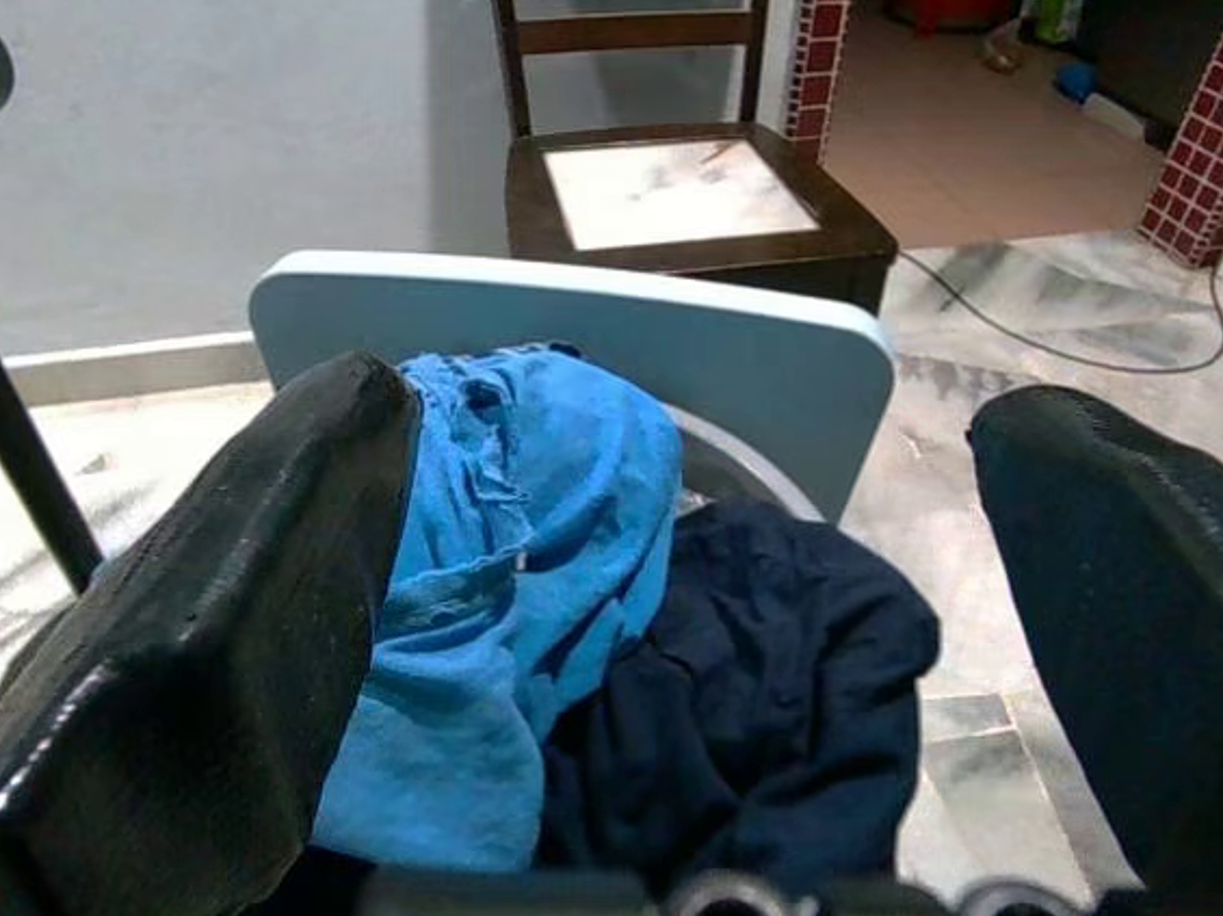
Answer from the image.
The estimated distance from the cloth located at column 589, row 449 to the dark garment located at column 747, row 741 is 13.7 centimetres.
